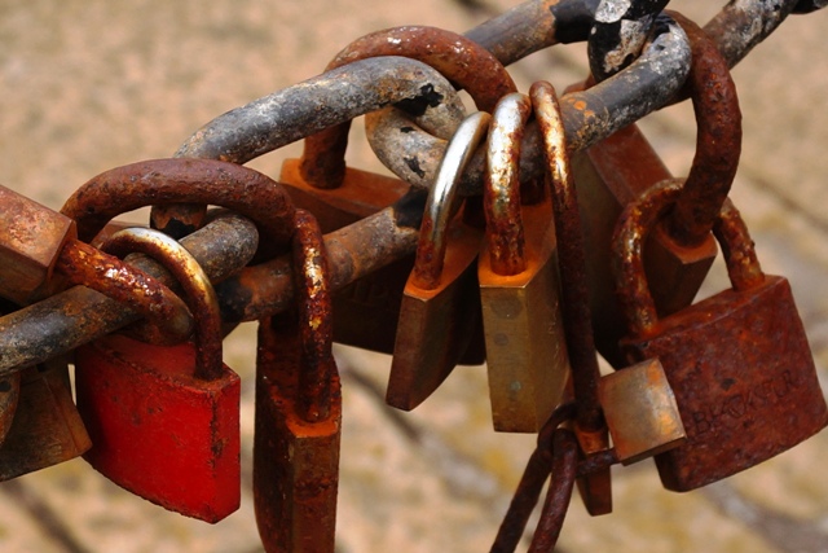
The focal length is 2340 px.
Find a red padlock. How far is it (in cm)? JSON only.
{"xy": [166, 400], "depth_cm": 51.7}
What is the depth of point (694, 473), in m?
0.60
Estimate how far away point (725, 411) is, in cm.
59.9
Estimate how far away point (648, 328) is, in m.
0.60
